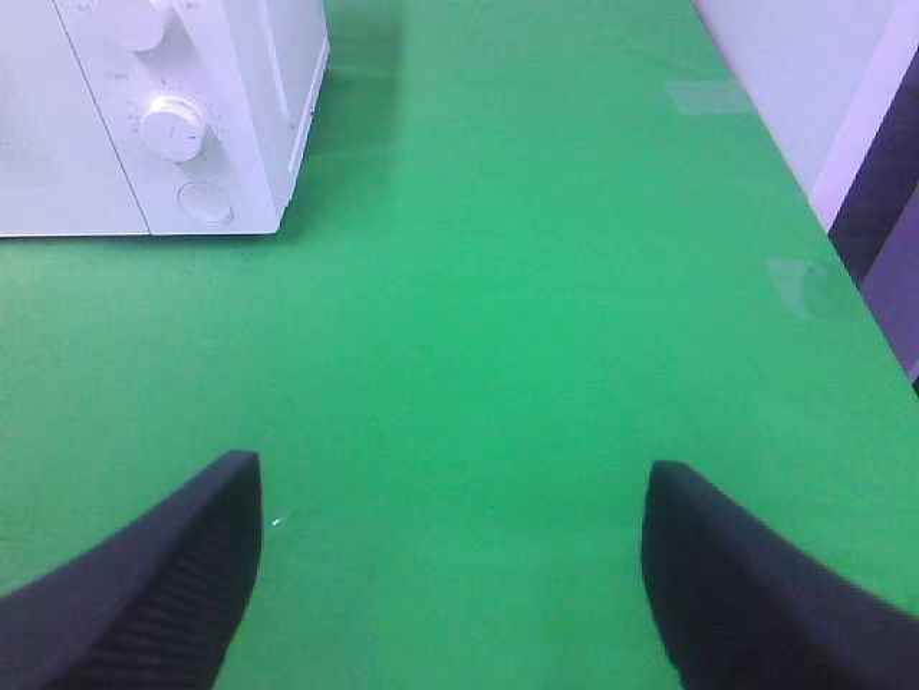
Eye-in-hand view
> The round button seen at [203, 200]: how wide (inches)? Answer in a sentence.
The breadth of the round button seen at [203, 200] is about 1.4 in.
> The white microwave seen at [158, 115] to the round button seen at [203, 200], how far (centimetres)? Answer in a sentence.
distance from the white microwave seen at [158, 115] to the round button seen at [203, 200] is roughly 7.4 cm
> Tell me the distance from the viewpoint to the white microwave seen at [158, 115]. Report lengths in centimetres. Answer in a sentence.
The white microwave seen at [158, 115] sits 43.1 cm from the camera.
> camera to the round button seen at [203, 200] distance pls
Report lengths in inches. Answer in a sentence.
From where the picture was taken, the round button seen at [203, 200] is about 19.4 in away.
